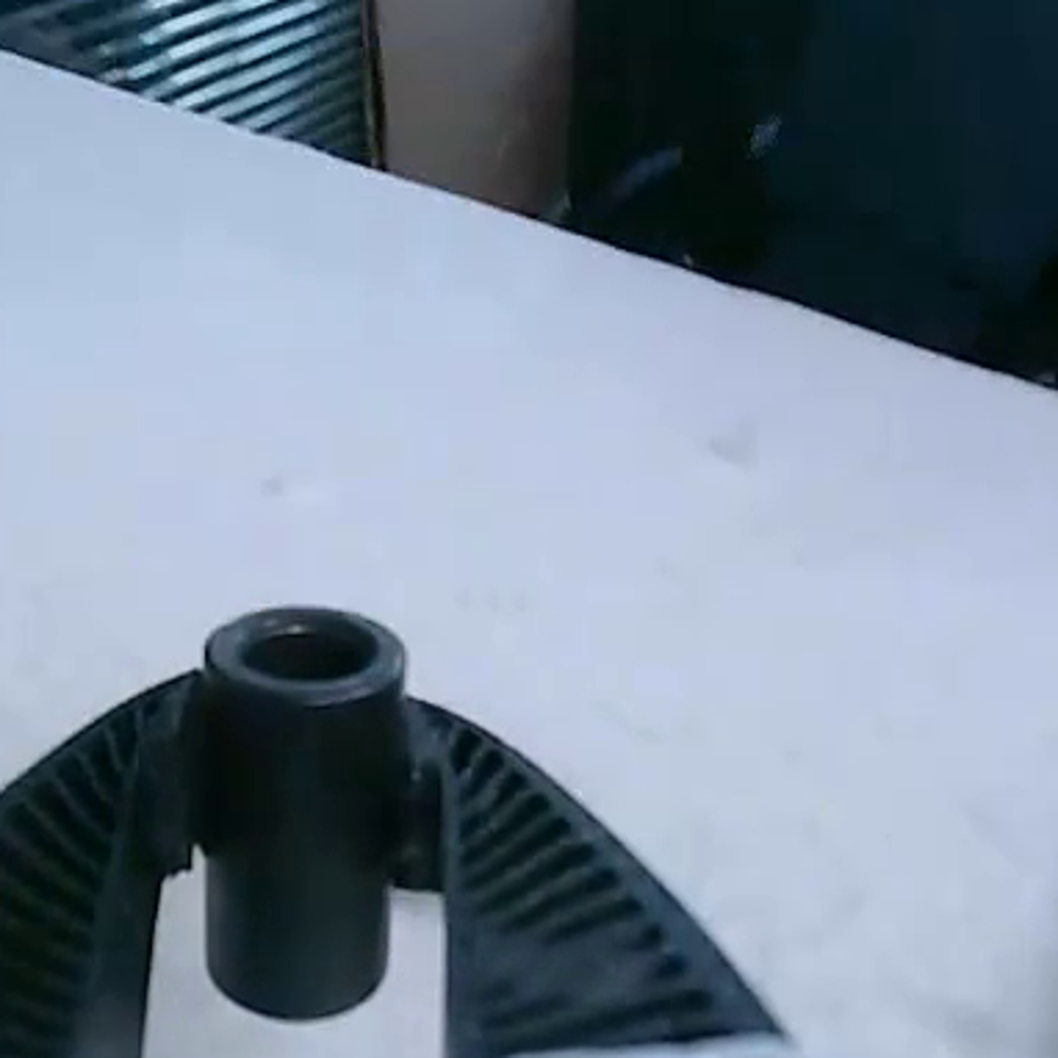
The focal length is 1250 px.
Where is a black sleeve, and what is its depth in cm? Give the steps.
Location: (303, 815)
Edge pixels: (297, 607), (297, 1020)
Size in pixels = 1020 - 607 = 413 px
Actual size ≈ 4.2 cm
Distance from the camera = focal length × actual size / size in pixels = 1250 × 4.2 / 413 = 12.7 cm
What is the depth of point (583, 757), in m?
0.285
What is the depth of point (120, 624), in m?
0.319
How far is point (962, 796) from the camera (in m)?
0.279
